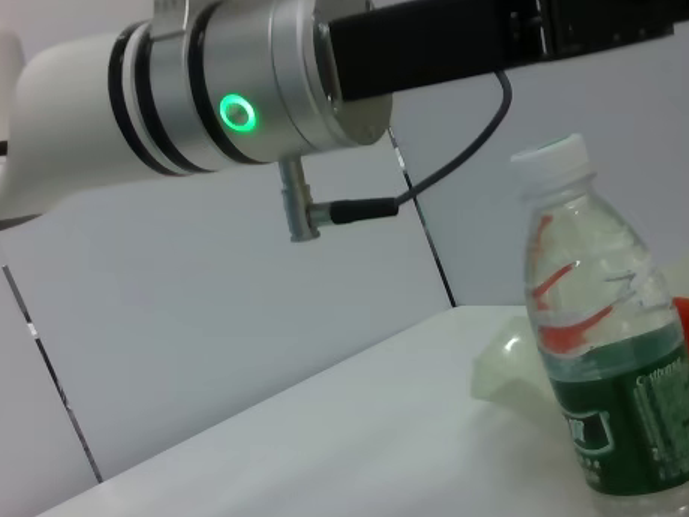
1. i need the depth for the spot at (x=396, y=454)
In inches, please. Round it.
24 in.
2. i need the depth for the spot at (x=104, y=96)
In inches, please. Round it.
14 in.
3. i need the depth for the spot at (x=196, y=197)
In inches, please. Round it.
35 in.
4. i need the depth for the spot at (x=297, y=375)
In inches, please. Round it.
36 in.
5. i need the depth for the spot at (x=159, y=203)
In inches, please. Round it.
34 in.
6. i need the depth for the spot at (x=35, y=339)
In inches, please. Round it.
33 in.
